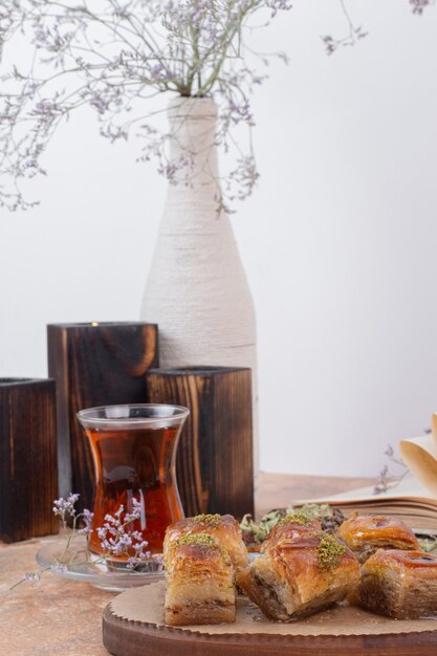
Please report the distance between the lens and the tall dark wooden block at column 93, row 385. In inches, please.
Answer:
The tall dark wooden block at column 93, row 385 sits about 39.5 inches away.
When you look at this photo, can you tell me which of the two, the glass saucer at column 92, row 568 or the open book page at column 368, row 494, is positioned farther away from the camera that took it?
Answer:
The open book page is farther.
hey which is further back, the white ceramic vase at column 198, row 261 or the pink flower sprig at column 107, row 537
Answer:
The more distant is the white ceramic vase.
Tell me which of the clear tea glass at column 135, row 465 and the spot at column 212, row 210 is more distant from the lens.
Answer:
The spot at column 212, row 210 is deeper.
From the camera, how far is the spot at column 369, row 79 in inches?
Answer:
47.2 inches.
How far from the camera would you say the spot at column 190, row 187 is in inches?
Answer:
41.4 inches from the camera.
Camera distance of the spot at column 36, row 388 in inches?
Answer:
The camera is 38.1 inches from the spot at column 36, row 388.
